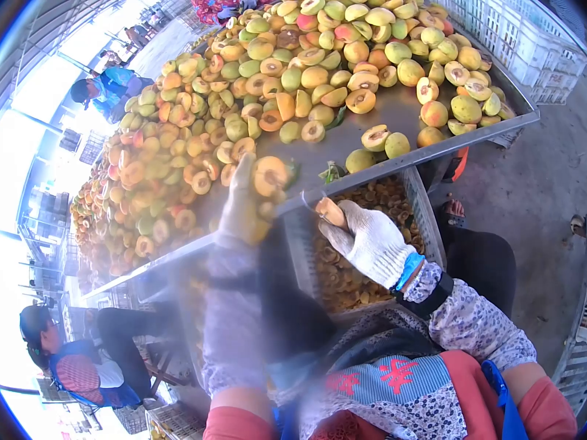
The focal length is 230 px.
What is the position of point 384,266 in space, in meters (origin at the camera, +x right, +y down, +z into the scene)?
(0.108, 0.055, 0.250)

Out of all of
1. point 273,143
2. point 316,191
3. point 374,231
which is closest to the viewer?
point 374,231

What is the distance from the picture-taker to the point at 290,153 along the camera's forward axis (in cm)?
47.8

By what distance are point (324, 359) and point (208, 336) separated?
0.672 ft

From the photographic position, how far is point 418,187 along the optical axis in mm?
465

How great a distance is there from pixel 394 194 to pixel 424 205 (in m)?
0.22

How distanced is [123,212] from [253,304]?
0.58m

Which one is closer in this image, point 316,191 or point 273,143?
point 316,191

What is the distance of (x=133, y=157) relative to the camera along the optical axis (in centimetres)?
51.0

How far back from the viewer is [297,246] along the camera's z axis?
1.821 ft

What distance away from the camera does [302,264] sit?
1.818ft

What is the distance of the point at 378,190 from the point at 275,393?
23.93 inches

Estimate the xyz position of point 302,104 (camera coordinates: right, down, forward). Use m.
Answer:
(0.017, -0.246, 0.437)

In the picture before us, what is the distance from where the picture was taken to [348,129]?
0.44 metres

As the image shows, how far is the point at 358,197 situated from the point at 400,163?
337mm

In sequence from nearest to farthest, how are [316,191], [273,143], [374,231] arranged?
[374,231]
[316,191]
[273,143]

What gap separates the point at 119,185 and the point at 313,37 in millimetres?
714

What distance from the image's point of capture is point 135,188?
54.8 cm

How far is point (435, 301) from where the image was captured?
223mm

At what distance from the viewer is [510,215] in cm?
46.0

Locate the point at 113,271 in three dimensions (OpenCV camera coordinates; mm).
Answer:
(-659, 180, 611)
